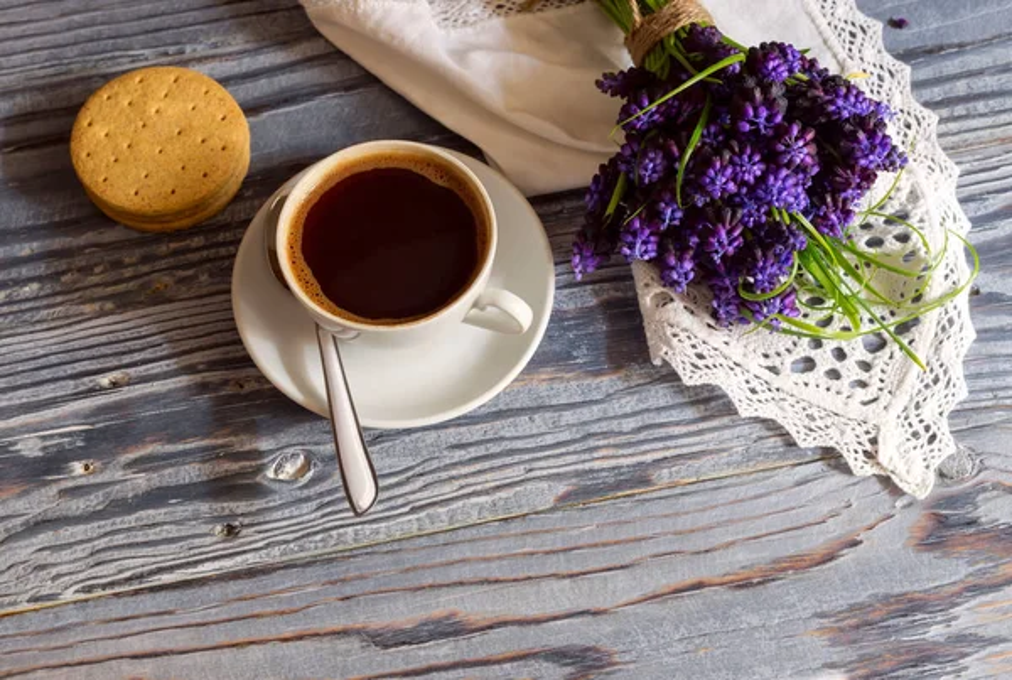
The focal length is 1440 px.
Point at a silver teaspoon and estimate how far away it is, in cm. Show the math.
Location: (338, 393)
Edges: (270, 205), (371, 505)
Apparent size = sqrt((371 - 270)^2 + (505 - 205)^2) = 317 px
True size ≈ 12.9 cm
Distance = focal length * true size / apparent size = 1440 * 12.9 / 317 = 58.6 cm
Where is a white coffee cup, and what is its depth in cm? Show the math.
Location: (419, 328)
Edges: (297, 183), (523, 331)
Apparent size = sqrt((523 - 297)^2 + (331 - 183)^2) = 270 px
True size ≈ 11.0 cm
Distance = focal length * true size / apparent size = 1440 * 11.0 / 270 = 58.7 cm
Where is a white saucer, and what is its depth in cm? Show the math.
Location: (402, 368)
Edges: (250, 355), (550, 304)
Apparent size = sqrt((550 - 250)^2 + (355 - 304)^2) = 304 px
True size ≈ 12.9 cm
Distance = focal length * true size / apparent size = 1440 * 12.9 / 304 = 61.1 cm
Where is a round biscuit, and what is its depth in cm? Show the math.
Location: (159, 142)
Edges: (71, 157), (248, 127)
Apparent size = sqrt((248 - 71)^2 + (157 - 127)^2) = 180 px
True size ≈ 8.0 cm
Distance = focal length * true size / apparent size = 1440 * 8.0 / 180 = 64.0 cm
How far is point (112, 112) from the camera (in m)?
0.643
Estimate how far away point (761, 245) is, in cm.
57.9
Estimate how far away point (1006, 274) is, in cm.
65.4
